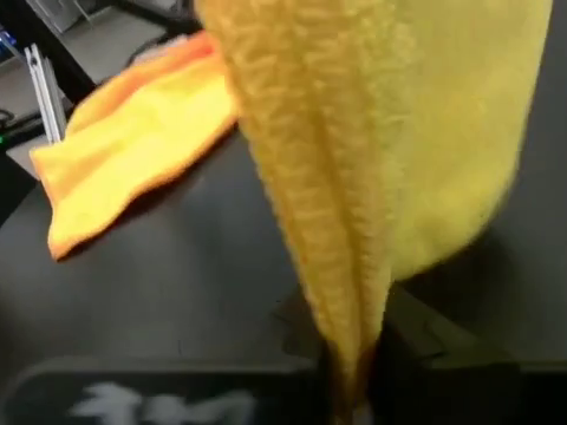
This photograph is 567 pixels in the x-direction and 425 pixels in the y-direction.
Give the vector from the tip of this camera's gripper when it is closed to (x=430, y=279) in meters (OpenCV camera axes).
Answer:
(0.053, 0.012, 0.066)

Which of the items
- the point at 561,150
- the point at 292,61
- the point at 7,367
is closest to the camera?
the point at 292,61

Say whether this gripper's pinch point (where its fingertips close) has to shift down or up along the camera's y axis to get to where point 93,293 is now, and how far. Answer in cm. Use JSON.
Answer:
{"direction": "down", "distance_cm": 3.7}

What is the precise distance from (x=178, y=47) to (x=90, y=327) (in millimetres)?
327

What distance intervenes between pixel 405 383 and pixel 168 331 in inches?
7.19

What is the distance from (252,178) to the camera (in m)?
0.288

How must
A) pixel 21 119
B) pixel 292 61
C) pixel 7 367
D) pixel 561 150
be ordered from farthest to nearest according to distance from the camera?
pixel 21 119 → pixel 7 367 → pixel 561 150 → pixel 292 61

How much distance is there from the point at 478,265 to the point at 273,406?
0.526 ft

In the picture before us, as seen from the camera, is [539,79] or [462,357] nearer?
[462,357]

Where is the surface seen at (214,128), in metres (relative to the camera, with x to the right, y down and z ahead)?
(-0.061, -0.075, 0.346)

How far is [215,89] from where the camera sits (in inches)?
15.76

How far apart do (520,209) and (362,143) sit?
15.8 cm

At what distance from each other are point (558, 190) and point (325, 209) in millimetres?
170

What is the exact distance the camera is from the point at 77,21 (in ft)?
15.389

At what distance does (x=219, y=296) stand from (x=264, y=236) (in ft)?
0.149

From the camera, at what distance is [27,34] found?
1.646 feet

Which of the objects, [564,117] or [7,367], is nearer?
[564,117]

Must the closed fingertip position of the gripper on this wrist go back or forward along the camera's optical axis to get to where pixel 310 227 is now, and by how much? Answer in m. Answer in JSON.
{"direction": "back", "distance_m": 0.047}

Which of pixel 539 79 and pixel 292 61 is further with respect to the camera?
pixel 539 79

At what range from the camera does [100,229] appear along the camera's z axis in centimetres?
32.0

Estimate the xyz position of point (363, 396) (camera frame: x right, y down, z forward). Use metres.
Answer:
(0.016, 0.038, 0.077)

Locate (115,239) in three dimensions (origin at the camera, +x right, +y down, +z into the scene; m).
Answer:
(-0.133, 0.021, 0.308)

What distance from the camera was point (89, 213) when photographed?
337 millimetres

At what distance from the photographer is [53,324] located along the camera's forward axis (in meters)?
0.267

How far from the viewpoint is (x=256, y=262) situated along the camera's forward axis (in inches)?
8.93

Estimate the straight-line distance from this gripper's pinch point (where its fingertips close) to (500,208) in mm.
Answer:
120

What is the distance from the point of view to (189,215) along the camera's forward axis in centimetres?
28.9
